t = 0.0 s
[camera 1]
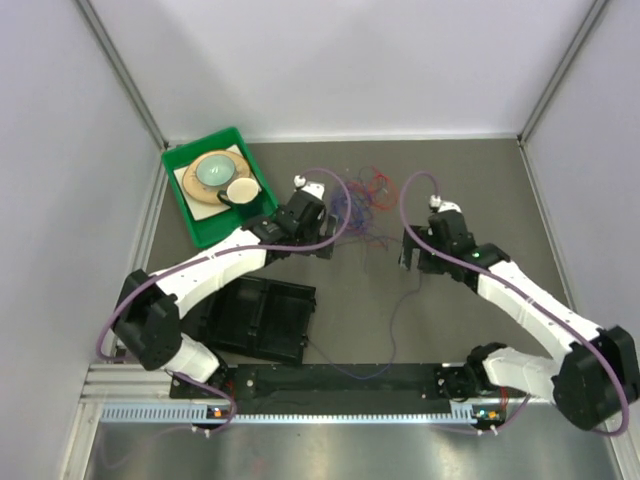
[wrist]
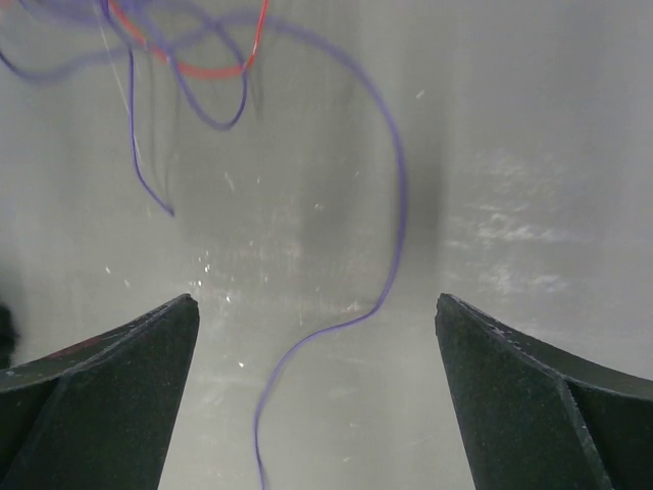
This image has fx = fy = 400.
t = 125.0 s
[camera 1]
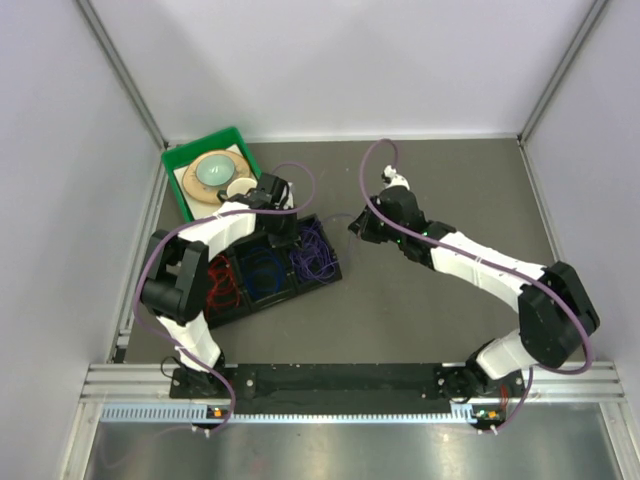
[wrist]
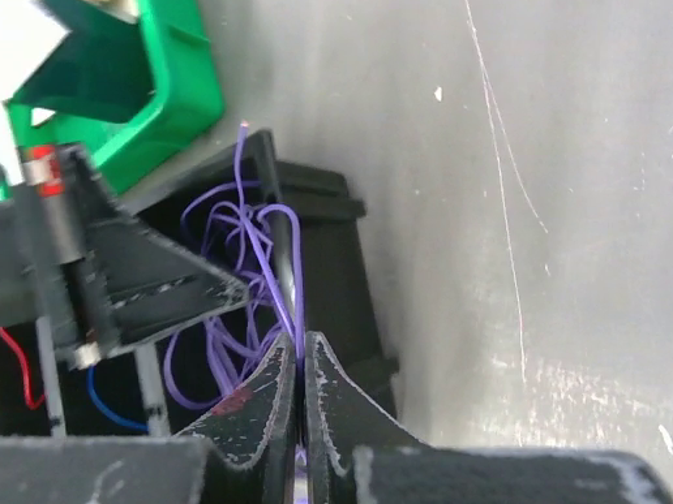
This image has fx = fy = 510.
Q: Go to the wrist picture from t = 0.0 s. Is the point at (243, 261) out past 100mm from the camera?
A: yes
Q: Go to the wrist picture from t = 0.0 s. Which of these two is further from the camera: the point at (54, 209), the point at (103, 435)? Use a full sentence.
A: Of the point at (54, 209) and the point at (103, 435), the more remote from the camera is the point at (54, 209).
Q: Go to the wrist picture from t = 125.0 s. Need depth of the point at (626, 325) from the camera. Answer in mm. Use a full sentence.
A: The photo places the point at (626, 325) at a depth of 224mm.
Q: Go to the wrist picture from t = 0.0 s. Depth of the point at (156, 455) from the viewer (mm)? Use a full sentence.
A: The point at (156, 455) is at a depth of 112mm.
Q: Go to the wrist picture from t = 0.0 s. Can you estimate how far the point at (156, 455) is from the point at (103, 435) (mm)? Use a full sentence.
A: distance from the point at (103, 435) to the point at (156, 455) is roughly 33mm
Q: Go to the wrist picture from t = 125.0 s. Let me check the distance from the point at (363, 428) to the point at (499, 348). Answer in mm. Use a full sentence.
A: Going straight from the point at (363, 428) to the point at (499, 348) covers 192mm.
